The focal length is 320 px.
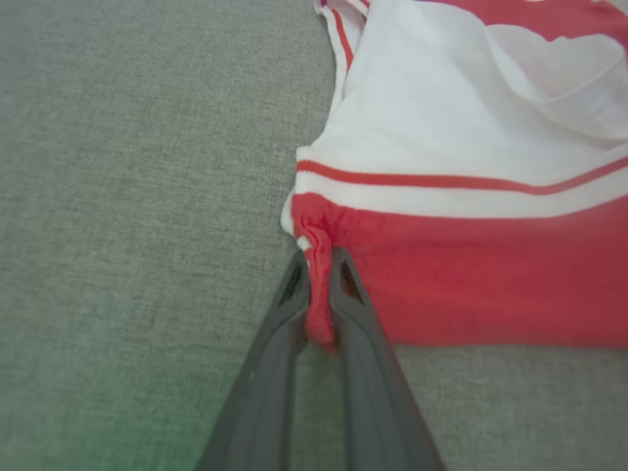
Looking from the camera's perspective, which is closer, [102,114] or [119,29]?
[102,114]

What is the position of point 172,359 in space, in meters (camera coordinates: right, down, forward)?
(-0.040, 0.035, 0.087)

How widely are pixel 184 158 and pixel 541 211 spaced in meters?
0.132

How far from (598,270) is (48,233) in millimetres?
189

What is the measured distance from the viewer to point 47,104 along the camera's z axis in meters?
0.117

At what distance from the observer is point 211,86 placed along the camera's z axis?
0.130 m

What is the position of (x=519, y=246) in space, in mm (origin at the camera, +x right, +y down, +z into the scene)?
(73, 4, 110)

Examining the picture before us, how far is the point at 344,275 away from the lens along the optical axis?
92 millimetres

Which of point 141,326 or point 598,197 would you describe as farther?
point 598,197

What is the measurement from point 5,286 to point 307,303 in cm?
8.9

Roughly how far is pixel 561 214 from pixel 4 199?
195 millimetres

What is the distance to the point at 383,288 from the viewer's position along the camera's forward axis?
3.91 inches

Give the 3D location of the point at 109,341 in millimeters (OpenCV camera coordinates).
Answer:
(-58, 30, 87)

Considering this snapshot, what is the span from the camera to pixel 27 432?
76 millimetres

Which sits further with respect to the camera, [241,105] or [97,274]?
[241,105]

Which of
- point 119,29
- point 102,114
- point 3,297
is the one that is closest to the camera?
point 3,297

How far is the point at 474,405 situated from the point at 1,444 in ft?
0.431

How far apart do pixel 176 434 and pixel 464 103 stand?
158 mm

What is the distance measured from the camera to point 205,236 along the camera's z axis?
0.102m

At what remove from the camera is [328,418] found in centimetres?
8.6

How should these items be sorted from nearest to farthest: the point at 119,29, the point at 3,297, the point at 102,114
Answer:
1. the point at 3,297
2. the point at 102,114
3. the point at 119,29

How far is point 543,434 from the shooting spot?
3.57 inches

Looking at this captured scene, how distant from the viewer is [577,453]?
0.294 feet
